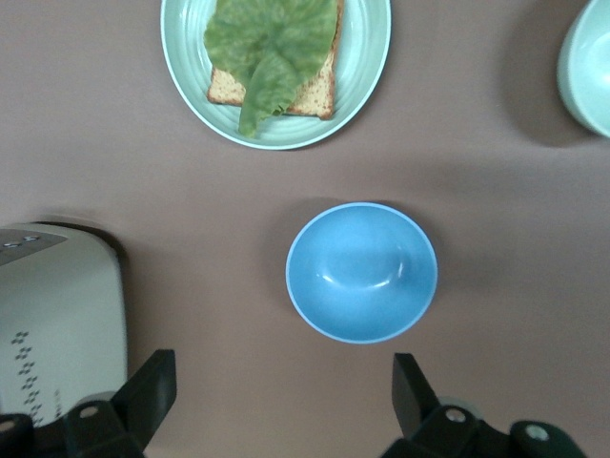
What's the distance from my viewpoint to the surface at (142, 251)? No need to be exact. Tell me briefly.
The estimated depth of the surface at (142, 251) from the camera is 0.41 meters.
what depth is the surface at (416, 397) at
No need to be exact. Tell me briefly.
Relative to the camera, the surface at (416, 397) sits at a depth of 0.12 meters.
Depth to the surface at (164, 183), please. No need to be exact. Tell me briefly.
The surface at (164, 183) lies at roughly 0.39 meters from the camera.
So how far is the surface at (416, 397) from the surface at (2, 135)? No need to be exact. Tell me briefly.
The straight-line distance between the surface at (416, 397) and the surface at (2, 135) is 0.48 meters.
Please tell me the depth of the surface at (396, 254) as seen from the camera. No need to be exact. Tell me briefly.
The z-distance from the camera to the surface at (396, 254) is 0.37 meters.
From this vantage point, how far off is the surface at (2, 135)? No need to be exact. Tell me briefly.
Seen from the camera, the surface at (2, 135) lies at a depth of 0.39 meters.
What's the depth of the surface at (286, 219) in this frame? No need to be exact. Tell me briefly.
Measured from the camera, the surface at (286, 219) is 0.38 meters away.
